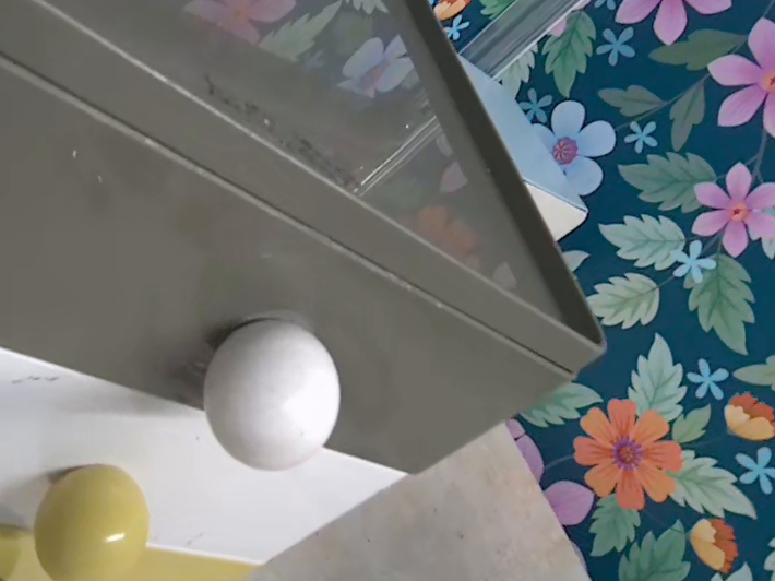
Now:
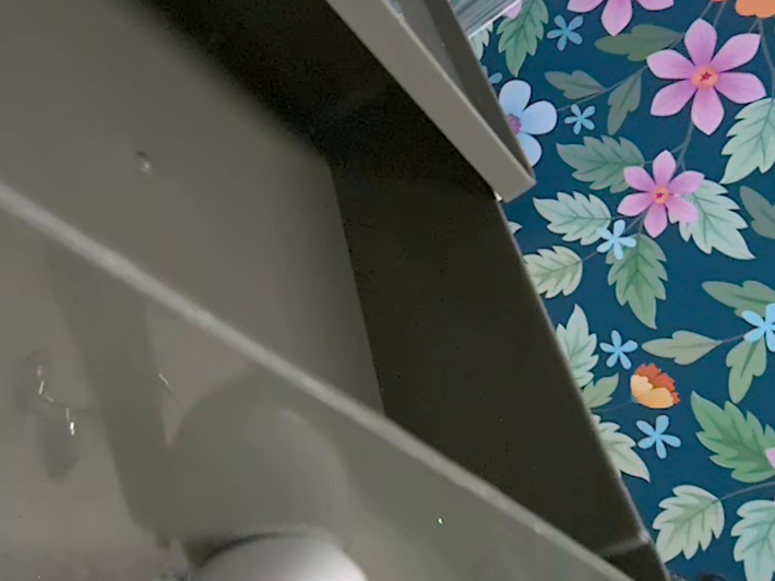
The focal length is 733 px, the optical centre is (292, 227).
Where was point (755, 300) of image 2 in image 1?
out of view
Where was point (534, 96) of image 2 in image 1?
[589, 116]
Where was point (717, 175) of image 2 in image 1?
out of view
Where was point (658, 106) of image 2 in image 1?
[726, 116]
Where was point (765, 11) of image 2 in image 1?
out of view
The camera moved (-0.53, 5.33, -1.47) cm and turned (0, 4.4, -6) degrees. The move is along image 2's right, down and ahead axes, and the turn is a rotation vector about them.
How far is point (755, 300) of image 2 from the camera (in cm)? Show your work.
In image 1: out of view, so can't triangulate
Depth by eye ≈ 63.1 cm
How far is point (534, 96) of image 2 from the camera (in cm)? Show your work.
In image 1: (589, 116)
Lens distortion: small, but non-square pixels can throw off triangulation
Depth by eye ≈ 75.8 cm
